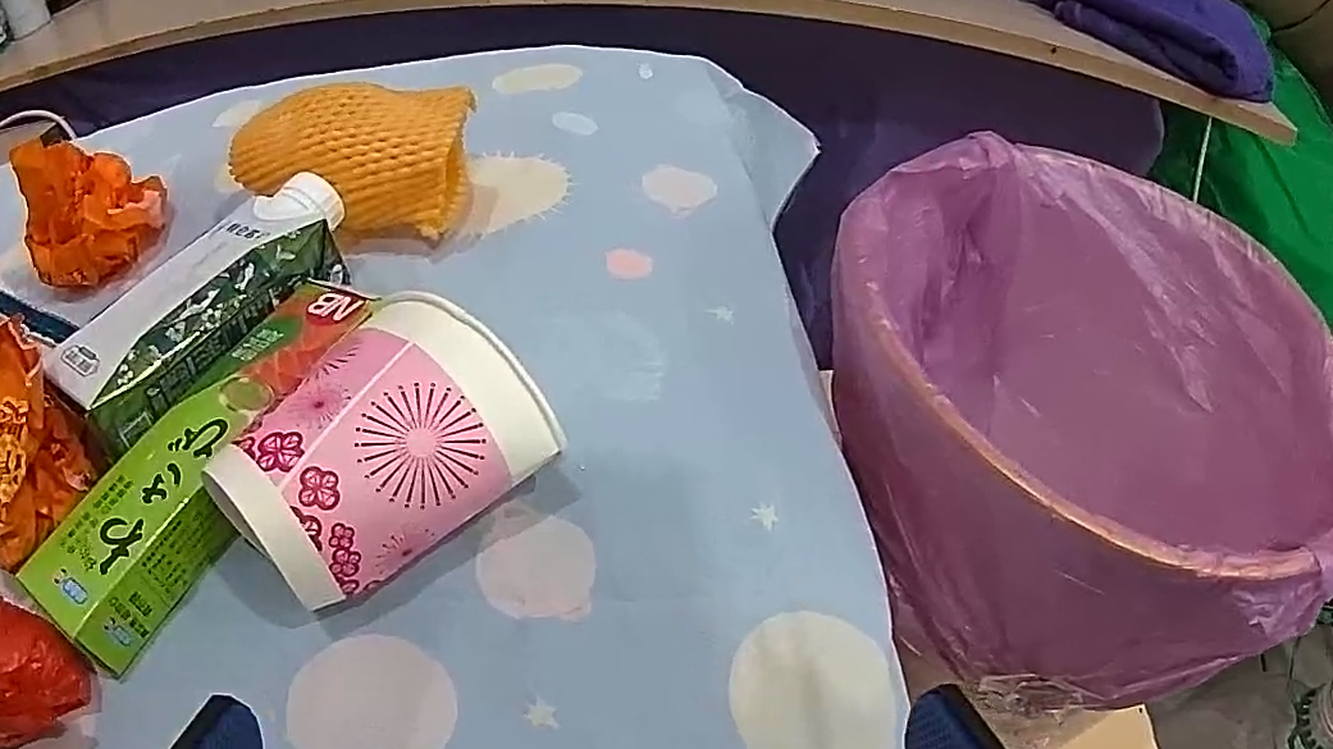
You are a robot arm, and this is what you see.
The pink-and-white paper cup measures six centimetres across.
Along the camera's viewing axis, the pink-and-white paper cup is twenty centimetres out.
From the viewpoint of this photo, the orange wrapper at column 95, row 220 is thirty centimetres away.
